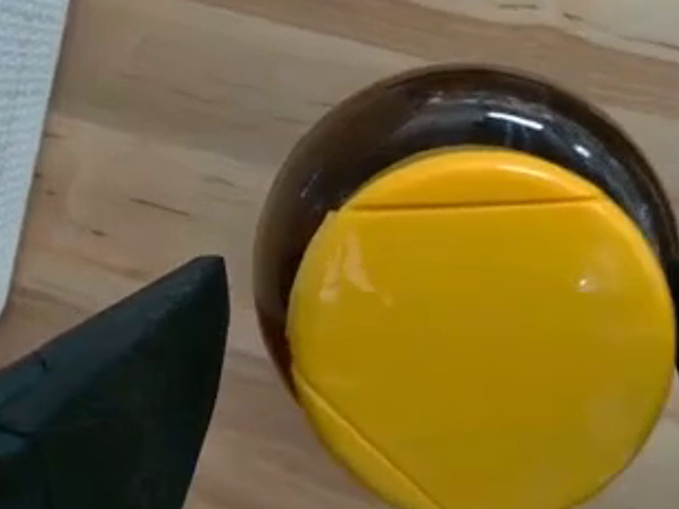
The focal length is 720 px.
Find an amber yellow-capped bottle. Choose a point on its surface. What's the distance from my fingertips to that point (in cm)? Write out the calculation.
Where the fingertips would meet: pixel (454, 282), depth ≈ 10.9 cm
Amber yellow-capped bottle: pixel (467, 226), depth ≈ 8.4 cm
Forward = object depth − fingertip depth = 8.4 − 10.9 = -2.5 cm
Right of the fingertips ≈ -0.1 cm
Down from the fingertips ≈ -1.1 cm
Straight-line distance = √(forward² + right² + down²) = √((-2.5)² + (-0.1)² + (-1.1)²) = 2.7 cm
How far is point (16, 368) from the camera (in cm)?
7.0
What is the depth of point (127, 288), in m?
0.222
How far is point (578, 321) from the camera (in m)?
0.084
